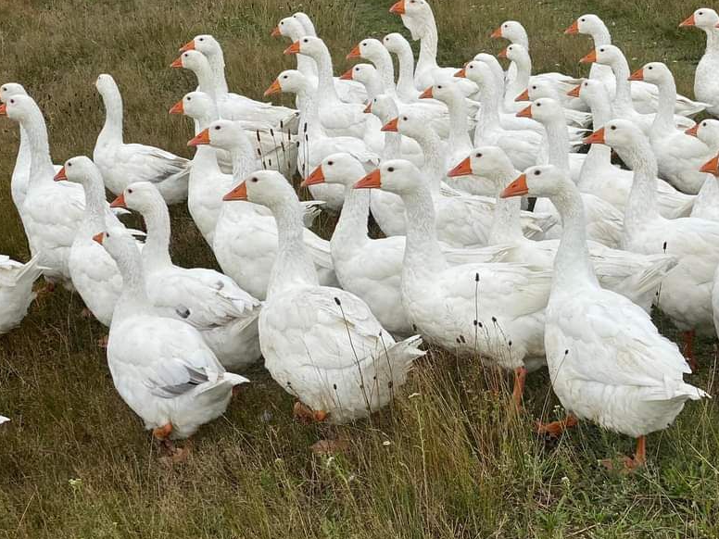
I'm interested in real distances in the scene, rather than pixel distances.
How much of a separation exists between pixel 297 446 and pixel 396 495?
117 cm

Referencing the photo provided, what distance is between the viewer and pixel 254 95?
11.4 m

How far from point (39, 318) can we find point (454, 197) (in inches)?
138

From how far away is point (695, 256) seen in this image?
5.91 metres

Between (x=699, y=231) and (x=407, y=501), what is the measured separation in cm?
301

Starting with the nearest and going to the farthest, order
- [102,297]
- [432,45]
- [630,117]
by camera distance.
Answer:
[102,297] → [630,117] → [432,45]

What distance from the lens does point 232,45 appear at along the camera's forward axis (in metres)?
12.8

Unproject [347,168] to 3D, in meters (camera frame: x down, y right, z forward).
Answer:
(-0.72, -0.08, 6.50)

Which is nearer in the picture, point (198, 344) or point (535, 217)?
point (198, 344)

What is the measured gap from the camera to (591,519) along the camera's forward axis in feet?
13.8

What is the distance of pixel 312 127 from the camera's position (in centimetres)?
884

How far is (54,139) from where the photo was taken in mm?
10776

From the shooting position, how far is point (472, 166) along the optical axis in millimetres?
6595

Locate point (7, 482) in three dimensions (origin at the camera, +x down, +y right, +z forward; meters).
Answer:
(1.23, -2.03, 5.46)

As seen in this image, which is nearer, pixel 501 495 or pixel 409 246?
pixel 501 495

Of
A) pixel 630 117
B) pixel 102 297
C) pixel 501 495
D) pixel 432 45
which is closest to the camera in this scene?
pixel 501 495

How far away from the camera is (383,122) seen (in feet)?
28.5

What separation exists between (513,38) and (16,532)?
7802mm

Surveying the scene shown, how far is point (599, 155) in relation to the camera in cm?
737

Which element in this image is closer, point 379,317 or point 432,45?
point 379,317

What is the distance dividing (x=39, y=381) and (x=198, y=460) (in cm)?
184

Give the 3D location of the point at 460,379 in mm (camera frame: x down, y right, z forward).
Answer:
(649, 601, 5462)

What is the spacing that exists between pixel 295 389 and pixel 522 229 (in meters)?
2.21
